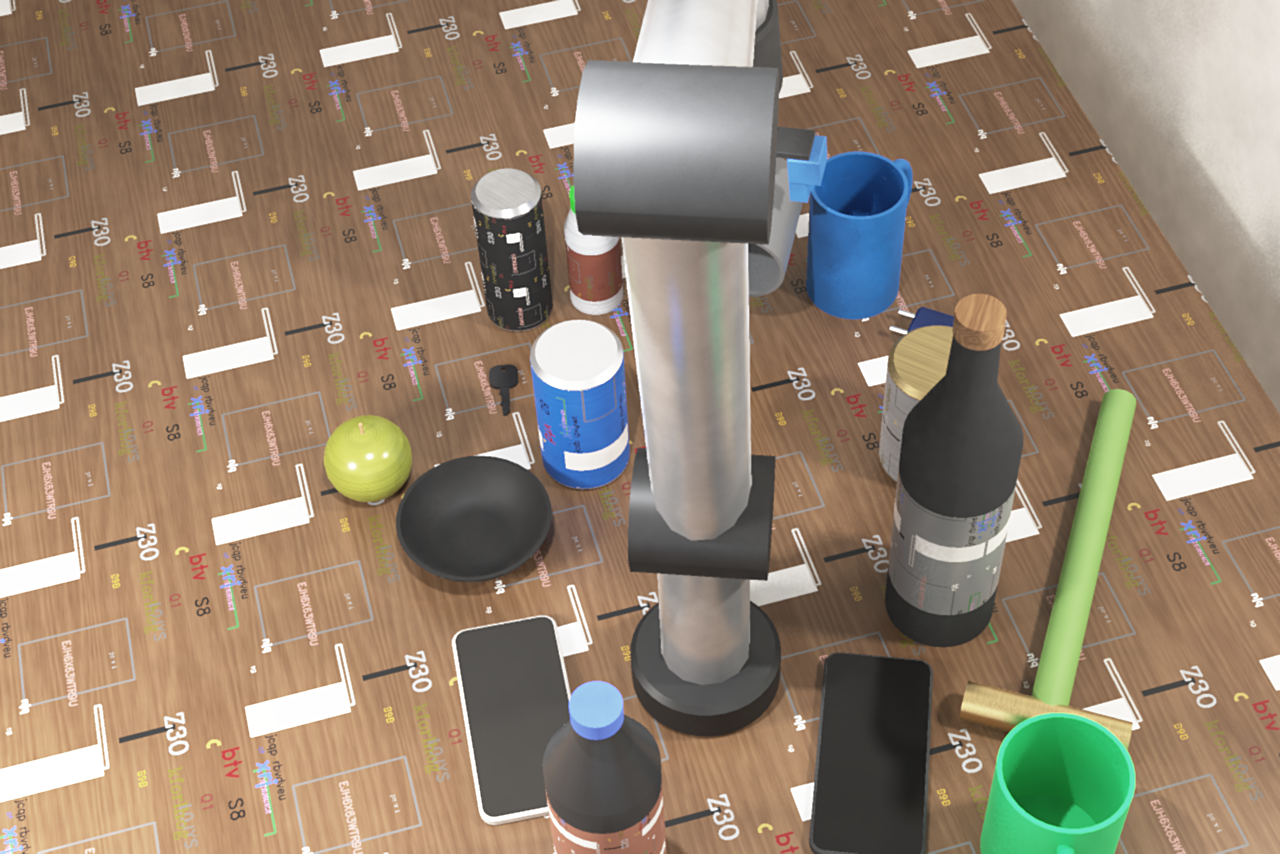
Please determine whether the surface at 151,416 is closer to the camera than the surface at 595,828. -> No
Looking at this photo, is the surface at 1159,155 or the can seen at 581,403 farther from where the picture was taken? -> The surface at 1159,155 lies farther out.
I wonder if the surface at 646,577 is further away from the camera than the surface at 422,179. -> No
Taking 120 centimeters as the threshold, is the bottle seen at 592,268 beyond it from the camera? -> Yes
